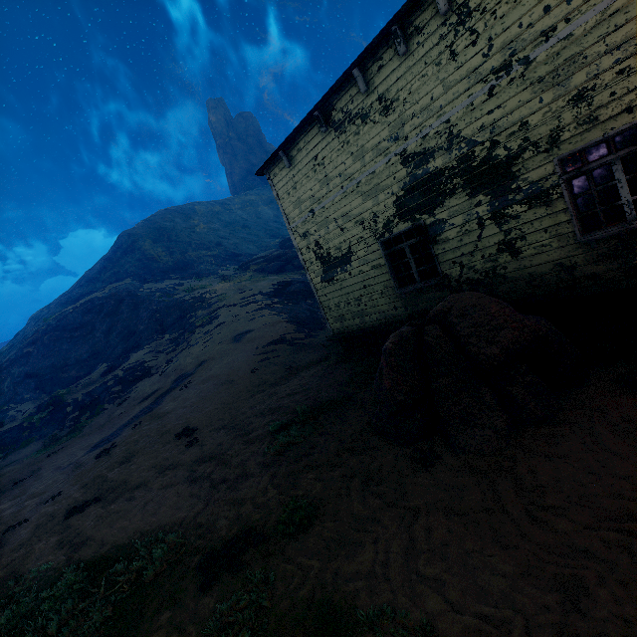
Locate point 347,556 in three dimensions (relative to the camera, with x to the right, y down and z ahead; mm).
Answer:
(328, 2666, 3562)

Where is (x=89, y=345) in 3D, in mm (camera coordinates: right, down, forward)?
(-21396, 2553, 29703)

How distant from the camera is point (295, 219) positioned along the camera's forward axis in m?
10.6

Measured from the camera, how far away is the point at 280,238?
58.0 m

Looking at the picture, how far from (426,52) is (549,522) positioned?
7844mm

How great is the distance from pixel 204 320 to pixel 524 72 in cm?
2255

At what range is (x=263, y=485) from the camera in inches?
223

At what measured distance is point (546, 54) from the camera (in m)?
5.09

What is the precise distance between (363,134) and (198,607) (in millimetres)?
9212

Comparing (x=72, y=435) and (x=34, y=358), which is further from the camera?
(x=34, y=358)

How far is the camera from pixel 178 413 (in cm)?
1233

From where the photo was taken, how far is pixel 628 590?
2.34 metres

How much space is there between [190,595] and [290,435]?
352cm

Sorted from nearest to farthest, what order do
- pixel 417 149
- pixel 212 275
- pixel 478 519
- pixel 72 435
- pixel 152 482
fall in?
1. pixel 478 519
2. pixel 417 149
3. pixel 152 482
4. pixel 72 435
5. pixel 212 275

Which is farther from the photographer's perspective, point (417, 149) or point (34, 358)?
point (34, 358)

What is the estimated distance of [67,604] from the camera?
452cm

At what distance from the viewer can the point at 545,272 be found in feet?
20.2

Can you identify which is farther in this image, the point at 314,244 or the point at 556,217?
the point at 314,244

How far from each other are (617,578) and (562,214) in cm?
543

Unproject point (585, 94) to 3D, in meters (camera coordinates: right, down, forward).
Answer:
(4.16, -3.49, 4.96)

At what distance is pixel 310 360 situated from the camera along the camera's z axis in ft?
44.6

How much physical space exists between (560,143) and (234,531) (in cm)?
813

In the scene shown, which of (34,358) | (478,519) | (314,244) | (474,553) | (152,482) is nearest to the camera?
(474,553)
